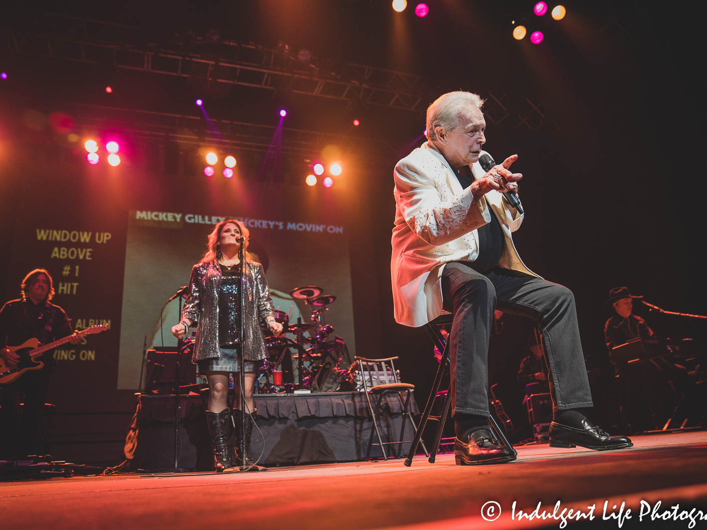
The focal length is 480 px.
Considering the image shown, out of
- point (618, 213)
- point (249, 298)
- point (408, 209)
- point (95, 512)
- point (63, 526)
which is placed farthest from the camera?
point (618, 213)

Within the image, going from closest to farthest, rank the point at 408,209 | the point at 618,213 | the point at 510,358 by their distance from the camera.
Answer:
the point at 408,209 < the point at 618,213 < the point at 510,358

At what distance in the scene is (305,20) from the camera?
19.0 feet

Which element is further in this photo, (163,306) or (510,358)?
(510,358)

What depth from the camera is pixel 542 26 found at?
5.99m

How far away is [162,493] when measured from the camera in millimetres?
875

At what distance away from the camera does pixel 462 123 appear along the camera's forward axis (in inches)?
77.8

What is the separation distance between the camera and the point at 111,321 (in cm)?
670

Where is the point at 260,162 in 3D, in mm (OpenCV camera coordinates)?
(-1627, -1791, 8311)

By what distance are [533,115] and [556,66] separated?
156 centimetres

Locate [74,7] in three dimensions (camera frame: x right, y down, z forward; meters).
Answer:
(-3.26, -3.01, 5.57)

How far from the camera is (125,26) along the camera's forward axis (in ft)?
18.8

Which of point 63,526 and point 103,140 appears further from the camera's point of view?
point 103,140

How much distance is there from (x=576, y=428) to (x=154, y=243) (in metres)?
6.76

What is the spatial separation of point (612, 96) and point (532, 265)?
237 centimetres

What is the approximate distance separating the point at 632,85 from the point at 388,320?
186 inches

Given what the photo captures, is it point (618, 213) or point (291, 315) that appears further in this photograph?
point (291, 315)

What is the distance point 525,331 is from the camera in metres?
7.32

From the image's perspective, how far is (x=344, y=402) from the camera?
179 inches

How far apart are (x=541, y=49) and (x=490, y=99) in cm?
122

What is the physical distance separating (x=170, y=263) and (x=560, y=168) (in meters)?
5.78

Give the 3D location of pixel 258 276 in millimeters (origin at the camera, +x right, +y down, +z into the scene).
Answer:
(-723, 90, 3615)

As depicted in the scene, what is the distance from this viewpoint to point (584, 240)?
6.48 meters
